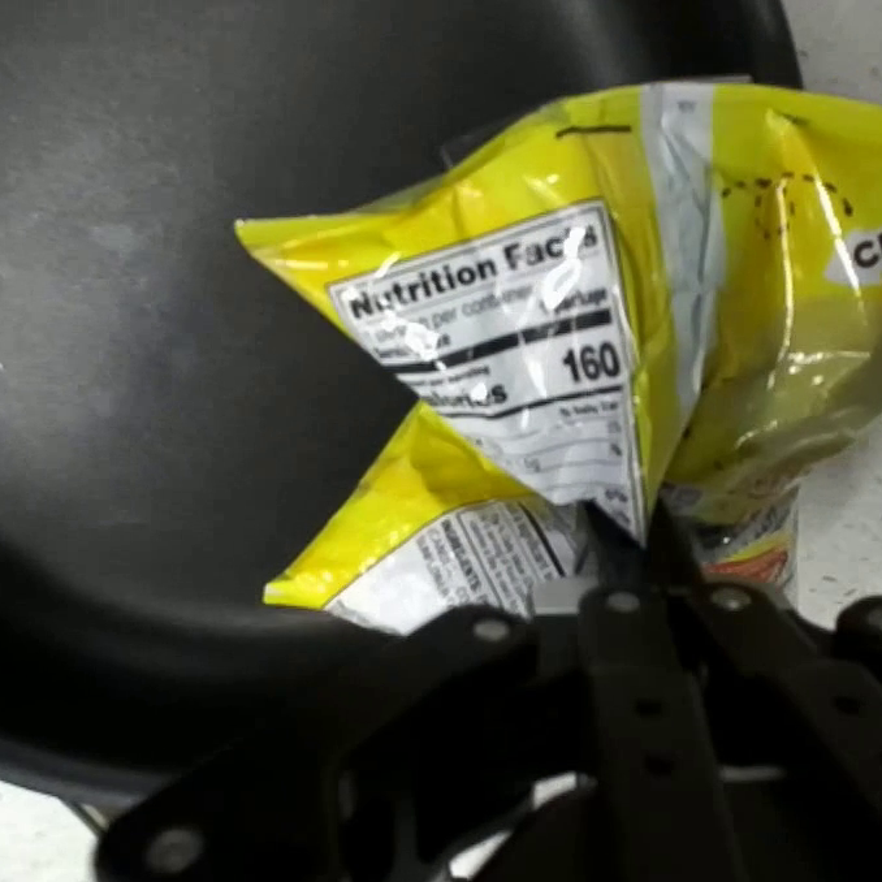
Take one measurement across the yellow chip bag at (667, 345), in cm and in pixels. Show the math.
True size ≈ 7.0 cm
Edges: (633, 87), (691, 520)
Apparent size = sqrt((691 - 633)^2 + (520 - 87)^2) = 437 px
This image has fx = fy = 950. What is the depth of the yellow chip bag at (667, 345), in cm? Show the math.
Depth = focal length * true size / apparent size = 950 * 7.0 / 437 = 15.2 cm
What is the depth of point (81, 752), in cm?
25.3
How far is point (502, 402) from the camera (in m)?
0.153
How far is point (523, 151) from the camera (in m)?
0.138
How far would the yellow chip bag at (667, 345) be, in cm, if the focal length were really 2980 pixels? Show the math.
Depth = focal length * true size / apparent size = 2980 * 7.0 / 437 = 47.7 cm
